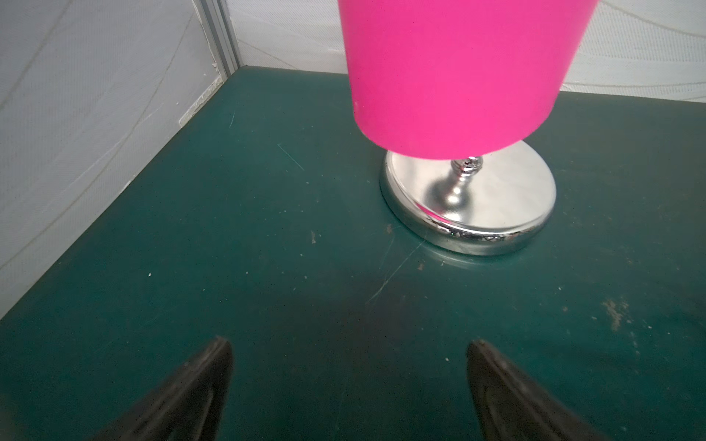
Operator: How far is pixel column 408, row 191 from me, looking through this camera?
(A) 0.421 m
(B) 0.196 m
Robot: B
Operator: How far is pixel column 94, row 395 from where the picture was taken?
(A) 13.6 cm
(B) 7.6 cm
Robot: A
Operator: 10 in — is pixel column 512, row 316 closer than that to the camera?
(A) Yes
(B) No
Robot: A
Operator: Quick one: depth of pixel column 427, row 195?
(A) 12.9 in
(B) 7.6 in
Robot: B
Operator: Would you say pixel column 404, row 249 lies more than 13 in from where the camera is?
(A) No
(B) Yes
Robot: A
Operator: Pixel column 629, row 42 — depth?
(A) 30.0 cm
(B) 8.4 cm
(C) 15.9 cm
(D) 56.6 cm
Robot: A
